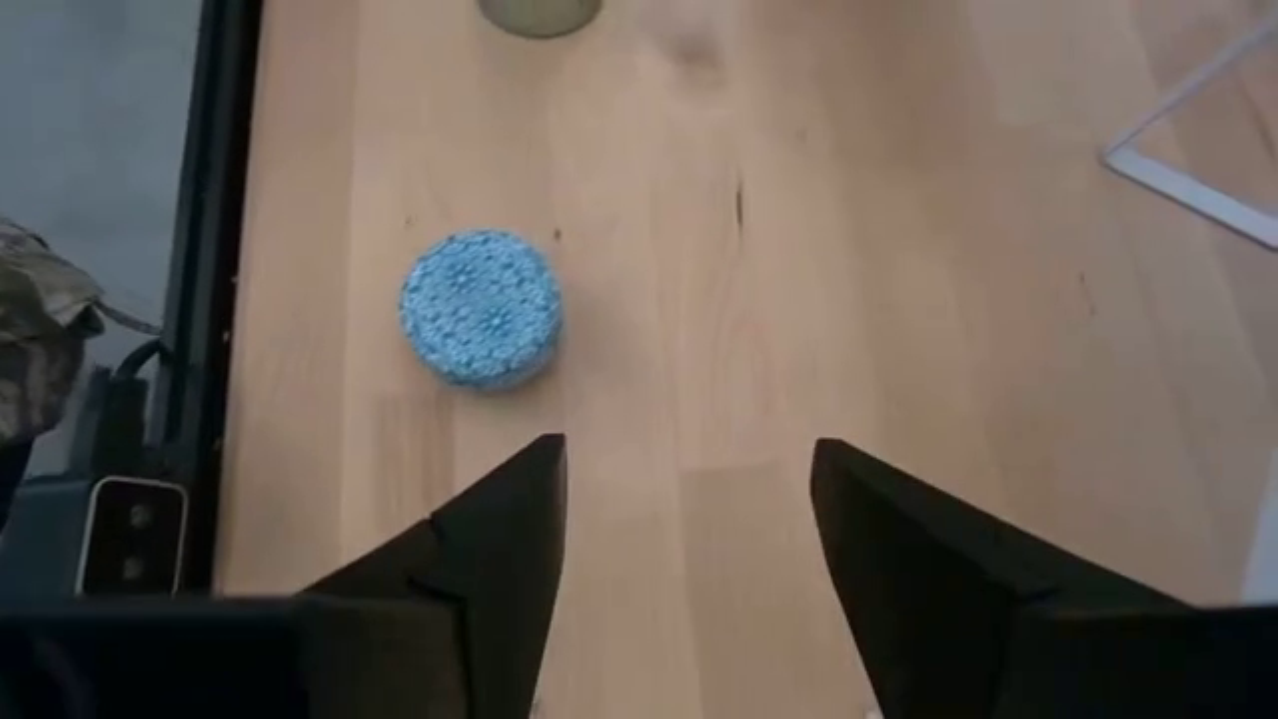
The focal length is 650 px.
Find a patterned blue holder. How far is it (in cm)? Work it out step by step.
Location: (482, 308)
Endpoints: (442, 244), (526, 379)
Apparent size = √((526 - 442)² + (379 - 244)²) = 159 px
Real size ≈ 6.3 cm
Depth = focal length · real size / apparent size = 650 · 6.3 / 159 = 25.8 cm
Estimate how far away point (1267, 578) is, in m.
0.277
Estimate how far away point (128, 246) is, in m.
0.288
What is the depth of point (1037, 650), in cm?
5.5
